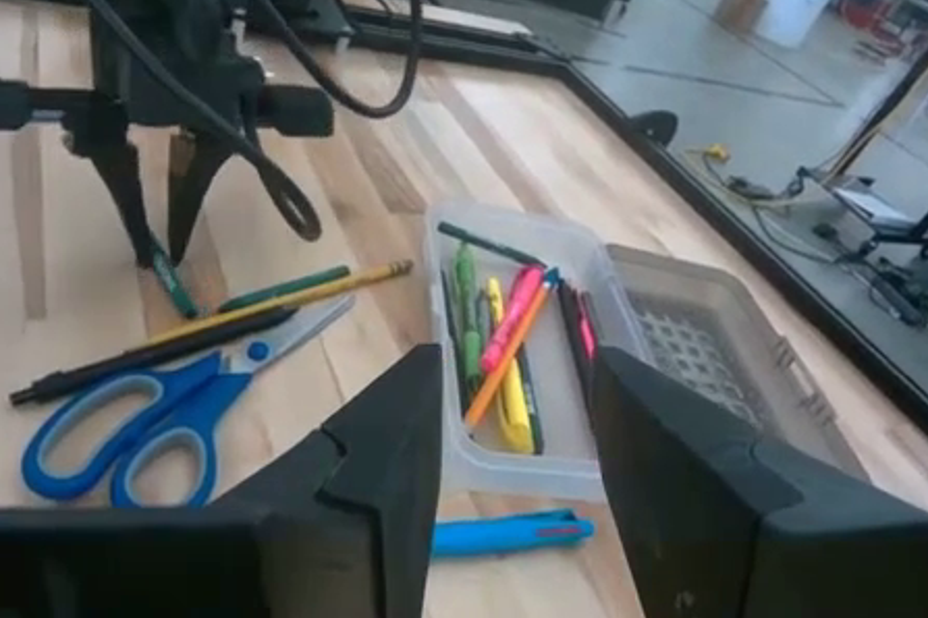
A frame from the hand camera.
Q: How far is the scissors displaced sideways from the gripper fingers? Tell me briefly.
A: Around 134 mm to the left.
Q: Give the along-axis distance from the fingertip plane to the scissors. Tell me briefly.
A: About 176 mm along the axis.
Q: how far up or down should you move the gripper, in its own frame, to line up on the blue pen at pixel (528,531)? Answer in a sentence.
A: Shift 179 mm down.
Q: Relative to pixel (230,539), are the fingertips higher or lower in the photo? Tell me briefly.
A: The fingertips are higher in the photo.
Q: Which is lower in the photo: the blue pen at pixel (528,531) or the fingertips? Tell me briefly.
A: In the photo, the blue pen at pixel (528,531) appears lower than the fingertips.
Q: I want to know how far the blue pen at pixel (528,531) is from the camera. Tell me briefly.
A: 318 mm, roughly.
